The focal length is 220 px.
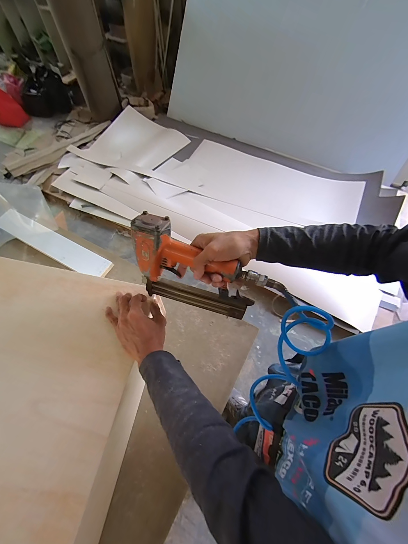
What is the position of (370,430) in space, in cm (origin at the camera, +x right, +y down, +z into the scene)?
(18.4, 17.7, 23.4)

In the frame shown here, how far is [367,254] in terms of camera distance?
1.171 feet

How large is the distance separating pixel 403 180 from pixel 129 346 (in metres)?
2.629

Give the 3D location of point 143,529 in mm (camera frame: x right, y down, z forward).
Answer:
(-123, 521, 390)

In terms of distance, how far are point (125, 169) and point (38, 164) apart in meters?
0.888

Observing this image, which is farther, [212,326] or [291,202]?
[291,202]

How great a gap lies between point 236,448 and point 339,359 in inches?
8.34

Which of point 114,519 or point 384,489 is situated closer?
point 384,489

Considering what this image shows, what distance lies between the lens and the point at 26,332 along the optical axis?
0.423 meters

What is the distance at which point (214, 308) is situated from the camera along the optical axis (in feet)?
1.469

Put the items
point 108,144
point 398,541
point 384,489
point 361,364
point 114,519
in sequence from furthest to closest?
point 108,144 > point 114,519 > point 361,364 > point 384,489 > point 398,541

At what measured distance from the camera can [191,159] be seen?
81.91 inches

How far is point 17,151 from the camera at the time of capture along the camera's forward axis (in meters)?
2.111

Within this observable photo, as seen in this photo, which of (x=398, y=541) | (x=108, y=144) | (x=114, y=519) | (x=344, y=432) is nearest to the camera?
(x=398, y=541)

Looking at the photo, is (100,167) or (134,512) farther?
(100,167)

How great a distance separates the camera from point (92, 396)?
1.234ft

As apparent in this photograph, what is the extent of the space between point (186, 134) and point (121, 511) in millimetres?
2517

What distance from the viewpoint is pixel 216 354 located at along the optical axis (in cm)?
57.4

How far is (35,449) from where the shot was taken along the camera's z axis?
0.330 meters

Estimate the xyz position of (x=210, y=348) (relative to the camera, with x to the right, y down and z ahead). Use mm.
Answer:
(16, 213, 581)

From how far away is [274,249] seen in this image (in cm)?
38.7

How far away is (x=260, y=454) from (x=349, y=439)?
0.806 ft

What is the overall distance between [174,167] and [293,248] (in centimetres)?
188.8
